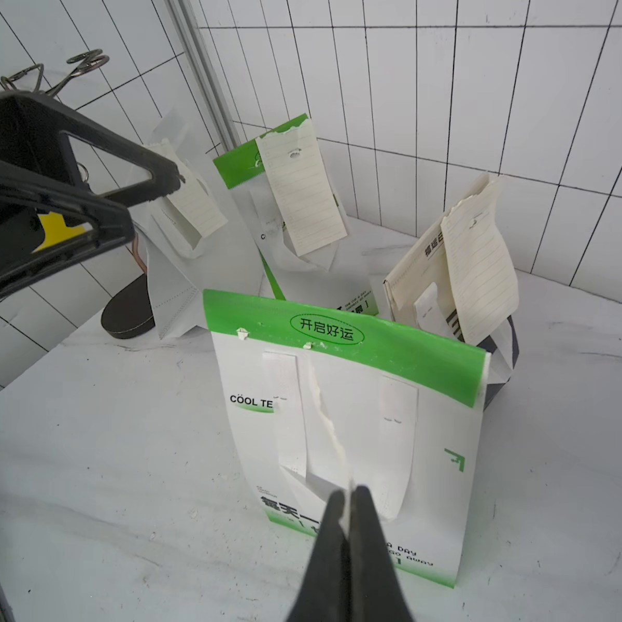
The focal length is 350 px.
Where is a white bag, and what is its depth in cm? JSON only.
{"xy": [356, 396], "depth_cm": 23.6}
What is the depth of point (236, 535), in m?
0.388
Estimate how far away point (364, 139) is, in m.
0.589
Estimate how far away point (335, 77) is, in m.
0.549
